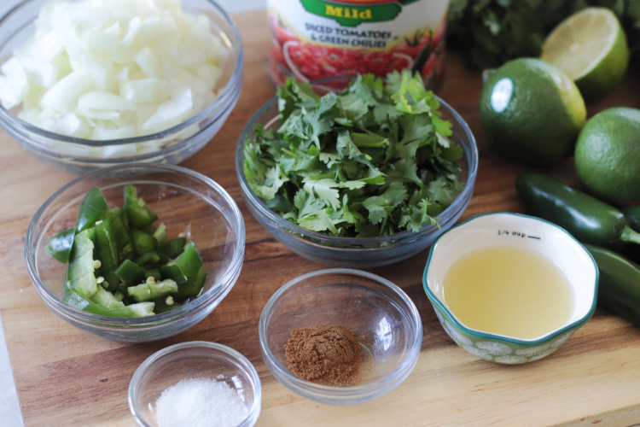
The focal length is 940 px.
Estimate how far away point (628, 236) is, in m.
0.438
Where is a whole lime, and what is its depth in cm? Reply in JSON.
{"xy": [531, 111], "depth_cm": 46.8}
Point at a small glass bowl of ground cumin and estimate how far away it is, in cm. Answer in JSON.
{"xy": [340, 336], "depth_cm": 41.2}
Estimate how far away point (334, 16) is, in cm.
47.7
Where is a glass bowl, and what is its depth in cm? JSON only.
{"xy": [357, 245], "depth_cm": 42.0}
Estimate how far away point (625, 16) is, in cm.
54.8
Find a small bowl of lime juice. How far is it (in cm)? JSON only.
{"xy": [509, 285], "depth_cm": 42.4}
